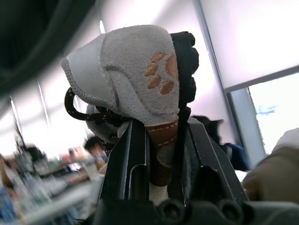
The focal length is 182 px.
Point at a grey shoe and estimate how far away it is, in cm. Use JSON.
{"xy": [136, 70], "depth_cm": 7.3}
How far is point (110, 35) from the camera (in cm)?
7.9
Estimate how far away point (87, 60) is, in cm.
7.9
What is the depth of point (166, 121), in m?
0.076
